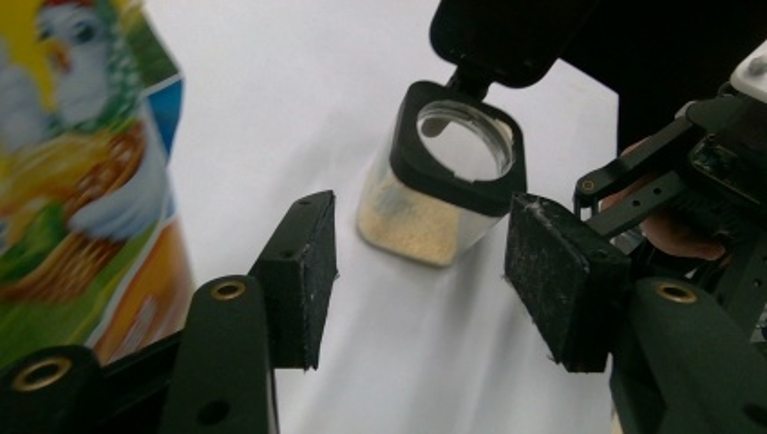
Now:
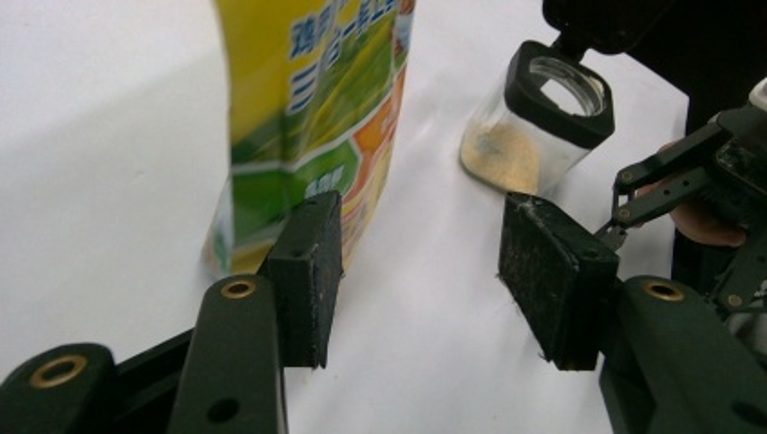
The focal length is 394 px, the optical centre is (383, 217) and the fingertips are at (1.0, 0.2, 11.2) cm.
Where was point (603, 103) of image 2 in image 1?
[512, 155]
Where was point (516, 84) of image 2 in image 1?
[401, 152]
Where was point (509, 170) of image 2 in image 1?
[414, 240]
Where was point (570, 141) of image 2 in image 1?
[475, 211]
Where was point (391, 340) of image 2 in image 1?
out of view
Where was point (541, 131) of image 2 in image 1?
[440, 202]
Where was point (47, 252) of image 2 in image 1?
out of view
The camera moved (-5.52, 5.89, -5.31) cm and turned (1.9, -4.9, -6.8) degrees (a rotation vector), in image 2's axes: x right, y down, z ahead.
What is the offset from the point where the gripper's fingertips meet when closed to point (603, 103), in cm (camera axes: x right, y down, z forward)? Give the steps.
In image 1: (512, 155)
Lens distortion: small
Corrected for the turn = (512, 155) rotated by (-1.9, 4.9, 6.8) degrees = (556, 185)
Shift in y = 185 - 103 = 82 px
Pixels from centre = 185 - 217 = -32 px
Depth = (focal length · move down - pixels from centre · move ahead) / shift = (394 · 5.89 - (-32) · (-5.31)) / 82 = (2320.66 - 169.92) / 82 = 2150.74 / 82 = 26.2 cm
Right of the camera = (x - centre x) · depth / focal length = (603 - 383) · 26.2 / 394 = 14.6 cm
Down from the camera = (y - centre y) · depth / focal length = (103 - 217) · 26.2 / 394 = -7.6 cm
Offset = (right, down, depth) - fingertips = (14.6, -7.6, 26.2) - (1.0, 0.2, 11.2) = (13.6, -7.8, 15.0) cm
Between the fingers? no
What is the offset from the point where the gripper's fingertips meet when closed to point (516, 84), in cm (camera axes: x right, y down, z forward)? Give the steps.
In image 1: (401, 152)
Lens distortion: small
Corrected for the turn = (401, 152) rotated by (-1.9, 4.9, 6.8) degrees = (442, 169)
Shift in y = 169 - 84 = 85 px
Pixels from centre = 169 - 217 = -48 px
Depth = (focal length · move down - pixels from centre · move ahead) / shift = (394 · 5.89 - (-48) · (-5.31)) / 85 = (2320.66 - 254.88) / 85 = 2065.78 / 85 = 24.3 cm
Right of the camera = (x - centre x) · depth / focal length = (516 - 383) · 24.3 / 394 = 8.2 cm
Down from the camera = (y - centre y) · depth / focal length = (84 - 217) · 24.3 / 394 = -8.2 cm
Offset = (right, down, depth) - fingertips = (8.2, -8.2, 24.3) - (1.0, 0.2, 11.2) = (7.2, -8.4, 13.1) cm
Between the fingers? no
